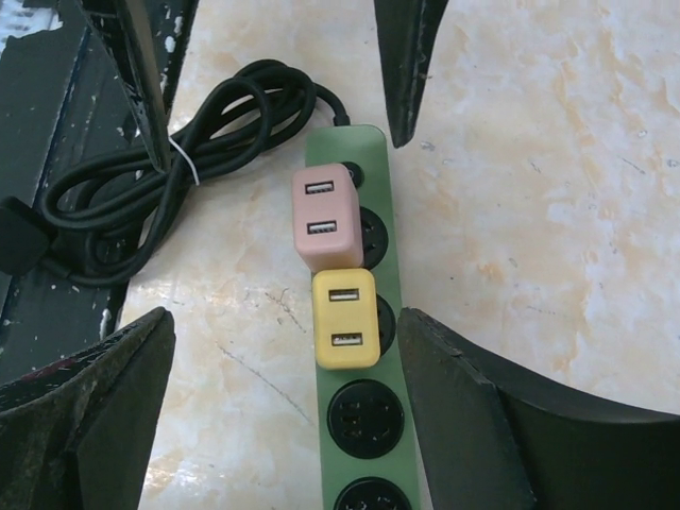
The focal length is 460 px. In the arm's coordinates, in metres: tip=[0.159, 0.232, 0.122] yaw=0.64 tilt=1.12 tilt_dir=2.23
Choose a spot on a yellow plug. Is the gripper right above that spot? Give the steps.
Yellow plug: at (345, 321)
Where the gripper would land: (298, 344)
Gap right in the picture ≈ 0.021 m
Gap up in the picture ≈ 0.004 m
Picture right, in the arm's axes = (cos(yaw), sin(yaw)) = (cos(0.64), sin(0.64)) = (0.802, 0.597)
Picture up, in the arm's axes = (-sin(yaw), cos(yaw)) = (-0.597, 0.802)
Move = gap right × picture right + gap up × picture up = 0.021 × (0.802, 0.597) + 0.004 × (-0.597, 0.802) = (0.014, 0.016) m
New position = tip + move = (0.159, 0.232) + (0.014, 0.016) = (0.173, 0.248) m
Length of the move = √(0.014² + 0.016²) = 0.021 m
Lined up (within 0.02 m)? 0.021 ≥ 0.02, so no
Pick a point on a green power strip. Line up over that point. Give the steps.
Green power strip: at (342, 143)
Where the gripper would land: (298, 344)
Gap right in the picture ≈ 0.024 m
Gap up in the picture ≈ 0.107 m
Picture right, in the arm's axes = (cos(yaw), sin(yaw)) = (cos(0.64), sin(0.64)) = (0.802, 0.597)
Picture up, in the arm's axes = (-sin(yaw), cos(yaw)) = (-0.597, 0.802)
Move = gap right × picture right + gap up × picture up = 0.024 × (0.802, 0.597) + 0.107 × (-0.597, 0.802) = (-0.045, 0.100) m
New position = tip + move = (0.159, 0.232) + (-0.045, 0.100) = (0.114, 0.332) m
Length of the move = √((-0.045)² + 0.100²) = 0.110 m
Lined up before the move (within 0.02 m)? 0.110 ≥ 0.02, so no
